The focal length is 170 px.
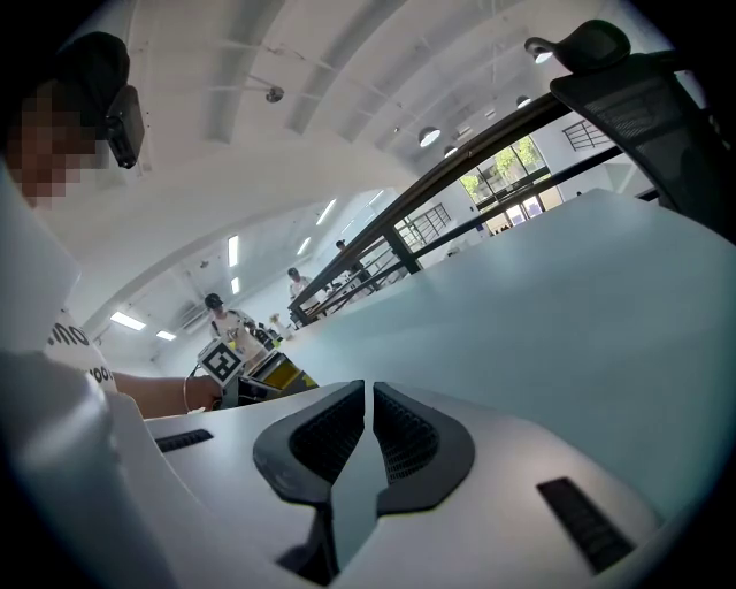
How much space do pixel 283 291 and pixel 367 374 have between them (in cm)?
573.0

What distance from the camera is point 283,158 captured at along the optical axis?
7.054ft

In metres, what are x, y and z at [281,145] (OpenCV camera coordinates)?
(-1.460, -2.475, 2.144)

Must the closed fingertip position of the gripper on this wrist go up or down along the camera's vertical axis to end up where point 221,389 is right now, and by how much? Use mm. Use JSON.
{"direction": "down", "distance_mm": 107}

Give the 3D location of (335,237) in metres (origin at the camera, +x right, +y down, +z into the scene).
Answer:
(-1.222, -2.053, 5.848)

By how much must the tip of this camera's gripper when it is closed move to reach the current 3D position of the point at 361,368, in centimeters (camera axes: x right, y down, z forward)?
(-0.8, 7.2, 18.1)

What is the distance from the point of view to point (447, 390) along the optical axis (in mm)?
150

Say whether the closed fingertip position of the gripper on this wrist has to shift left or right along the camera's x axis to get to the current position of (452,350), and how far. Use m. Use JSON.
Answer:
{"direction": "right", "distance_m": 0.105}

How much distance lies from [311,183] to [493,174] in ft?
20.468

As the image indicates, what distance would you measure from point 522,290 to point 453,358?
12.8cm

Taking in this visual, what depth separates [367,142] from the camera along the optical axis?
3530 mm

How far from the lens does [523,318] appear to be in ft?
0.497

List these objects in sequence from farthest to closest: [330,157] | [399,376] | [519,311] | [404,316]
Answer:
[330,157], [404,316], [399,376], [519,311]

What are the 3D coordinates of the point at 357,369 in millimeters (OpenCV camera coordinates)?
(-23, 130, 294)

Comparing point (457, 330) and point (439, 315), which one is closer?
point (457, 330)

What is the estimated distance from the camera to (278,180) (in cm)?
204.9

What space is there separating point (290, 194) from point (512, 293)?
275.9 cm

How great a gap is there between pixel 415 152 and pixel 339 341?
20.232 feet

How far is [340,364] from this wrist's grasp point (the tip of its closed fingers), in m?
0.270

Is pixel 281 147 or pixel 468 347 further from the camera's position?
pixel 281 147

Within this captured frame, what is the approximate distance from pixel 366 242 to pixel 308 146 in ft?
10.557

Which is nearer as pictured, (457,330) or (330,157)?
(457,330)

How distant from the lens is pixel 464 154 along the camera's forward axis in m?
0.403

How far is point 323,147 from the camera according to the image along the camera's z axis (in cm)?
276.0

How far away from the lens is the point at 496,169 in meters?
4.448

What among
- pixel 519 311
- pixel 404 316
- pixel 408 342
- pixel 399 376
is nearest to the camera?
pixel 519 311

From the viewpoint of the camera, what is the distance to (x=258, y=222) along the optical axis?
1910 millimetres
